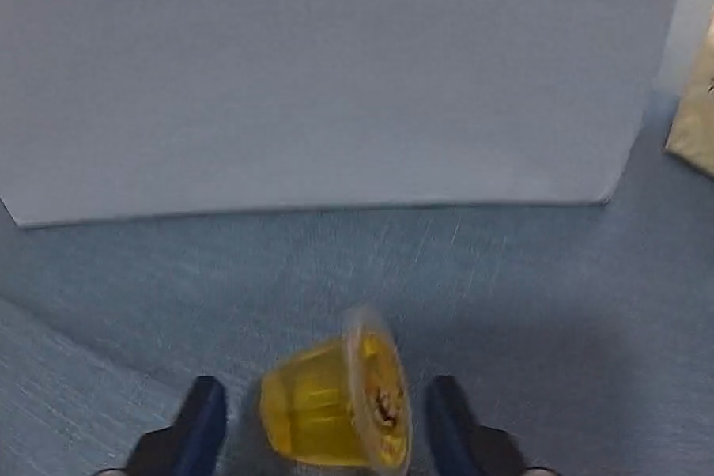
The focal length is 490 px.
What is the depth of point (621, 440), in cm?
12.5
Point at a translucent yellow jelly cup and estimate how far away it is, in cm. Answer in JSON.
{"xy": [336, 404], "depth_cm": 10.6}
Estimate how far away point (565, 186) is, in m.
0.185
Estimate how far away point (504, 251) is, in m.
0.179
